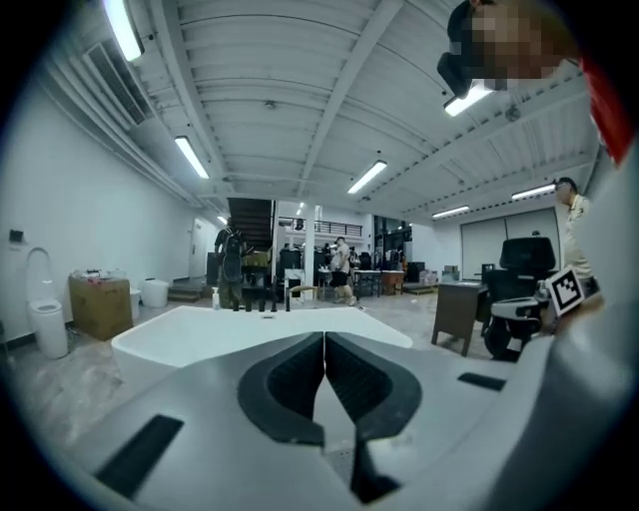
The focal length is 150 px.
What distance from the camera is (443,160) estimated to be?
72.56 inches

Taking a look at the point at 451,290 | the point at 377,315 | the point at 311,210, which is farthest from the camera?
the point at 311,210

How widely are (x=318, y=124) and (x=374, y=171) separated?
121.3 centimetres

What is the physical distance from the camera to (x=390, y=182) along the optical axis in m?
3.103

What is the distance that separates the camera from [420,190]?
3282mm

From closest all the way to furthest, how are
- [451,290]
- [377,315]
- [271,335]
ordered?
[271,335], [451,290], [377,315]

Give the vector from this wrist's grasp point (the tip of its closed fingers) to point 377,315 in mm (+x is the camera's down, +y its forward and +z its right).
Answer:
(1079, 2490, 1037)

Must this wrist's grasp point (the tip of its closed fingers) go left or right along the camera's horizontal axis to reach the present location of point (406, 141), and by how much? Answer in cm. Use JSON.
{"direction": "right", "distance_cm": 135.0}

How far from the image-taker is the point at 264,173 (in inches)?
118.94

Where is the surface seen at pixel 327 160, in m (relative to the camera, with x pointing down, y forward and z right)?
(-1.836, 2.615, 0.119)

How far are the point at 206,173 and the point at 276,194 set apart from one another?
1.898 metres

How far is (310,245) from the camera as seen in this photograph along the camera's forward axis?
388.7 cm

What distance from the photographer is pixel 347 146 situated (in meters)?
2.193

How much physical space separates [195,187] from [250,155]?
6.931 ft

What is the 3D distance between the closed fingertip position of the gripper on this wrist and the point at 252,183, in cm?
418.3

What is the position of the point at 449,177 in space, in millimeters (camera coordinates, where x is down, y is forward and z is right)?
(-1728, 2501, 2821)

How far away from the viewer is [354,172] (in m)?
2.950

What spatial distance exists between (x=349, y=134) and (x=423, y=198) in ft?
10.033

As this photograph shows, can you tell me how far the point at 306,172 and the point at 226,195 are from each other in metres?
2.334

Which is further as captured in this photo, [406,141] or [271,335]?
[406,141]

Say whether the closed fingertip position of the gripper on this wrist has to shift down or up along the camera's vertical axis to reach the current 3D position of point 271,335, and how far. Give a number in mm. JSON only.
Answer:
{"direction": "down", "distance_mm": 380}

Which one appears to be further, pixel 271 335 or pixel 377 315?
pixel 377 315

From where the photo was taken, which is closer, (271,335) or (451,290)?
(271,335)

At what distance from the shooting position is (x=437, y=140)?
1678 millimetres

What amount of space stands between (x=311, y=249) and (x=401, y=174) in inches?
108.74

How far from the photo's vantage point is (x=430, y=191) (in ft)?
10.635

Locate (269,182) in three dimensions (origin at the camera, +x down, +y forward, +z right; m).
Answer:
(-1.815, 3.399, -1.303)
